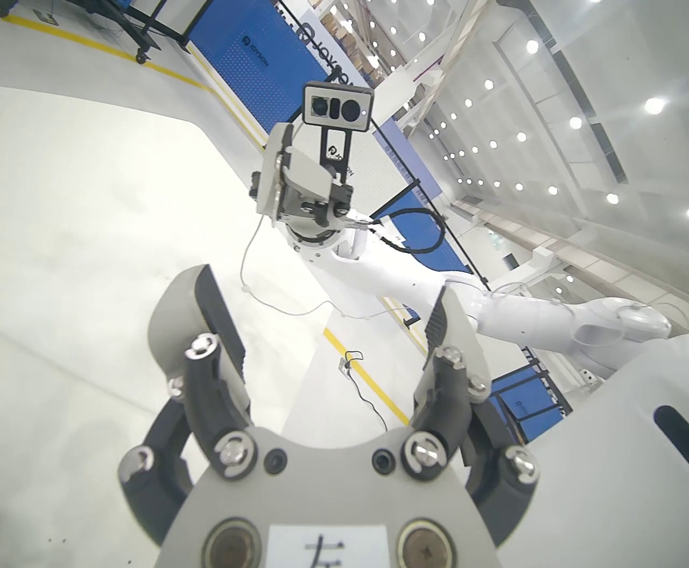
Of the point at (x=106, y=449) and the point at (x=407, y=323), the one farther from the camera is the point at (x=407, y=323).
Seen from the camera, the point at (x=320, y=454) lies at a depth of 0.2 feet.
The photo places the point at (x=184, y=26) at a depth of 8.0 feet.
The segment joining the point at (x=378, y=69) and the point at (x=424, y=5) has a length of 4.5 feet.
From the lens, the point at (x=424, y=5) is about 14.2 feet away.
Along the camera's viewing axis, the point at (x=378, y=69) is 17.9 feet out.
Straight-line distance, the point at (x=106, y=449) to the point at (x=543, y=489): 1.5 feet.
